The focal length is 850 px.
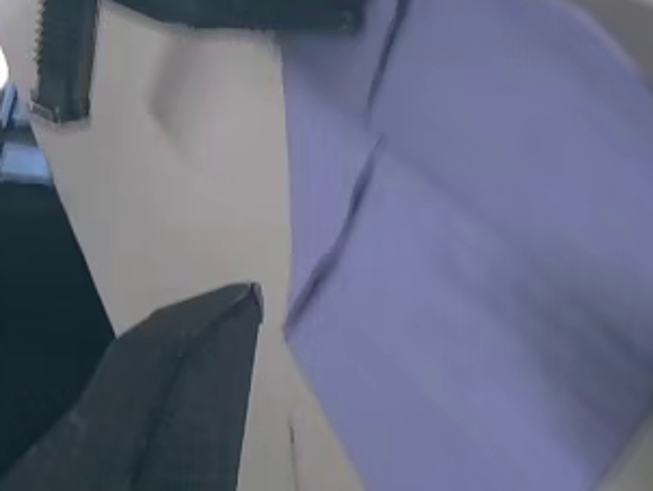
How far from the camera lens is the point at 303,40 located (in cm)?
17.9

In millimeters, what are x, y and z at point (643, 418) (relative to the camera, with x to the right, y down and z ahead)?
(40, 22, 104)

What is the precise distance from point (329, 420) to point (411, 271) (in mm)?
35

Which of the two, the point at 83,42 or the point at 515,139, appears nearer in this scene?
the point at 515,139

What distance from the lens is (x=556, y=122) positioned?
11.9 centimetres

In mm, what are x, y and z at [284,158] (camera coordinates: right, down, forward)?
(-9, -19, 184)

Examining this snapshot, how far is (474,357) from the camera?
0.13m

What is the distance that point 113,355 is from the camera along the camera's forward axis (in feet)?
0.27

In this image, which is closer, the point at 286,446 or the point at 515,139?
the point at 515,139

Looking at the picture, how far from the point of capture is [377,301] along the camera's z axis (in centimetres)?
15.2

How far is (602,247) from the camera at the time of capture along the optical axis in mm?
110

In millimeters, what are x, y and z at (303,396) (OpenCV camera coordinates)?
(-4, 30, 169)

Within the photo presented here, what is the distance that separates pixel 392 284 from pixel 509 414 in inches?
1.40

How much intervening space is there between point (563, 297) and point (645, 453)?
2.3 centimetres

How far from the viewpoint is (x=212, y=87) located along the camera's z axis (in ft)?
0.70

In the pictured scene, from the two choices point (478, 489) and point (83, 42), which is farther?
point (83, 42)

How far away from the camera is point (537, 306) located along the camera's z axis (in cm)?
11.9

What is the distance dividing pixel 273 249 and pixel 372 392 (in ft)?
0.15

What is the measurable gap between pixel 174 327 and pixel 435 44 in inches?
3.18

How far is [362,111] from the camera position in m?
0.16

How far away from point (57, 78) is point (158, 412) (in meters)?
0.14
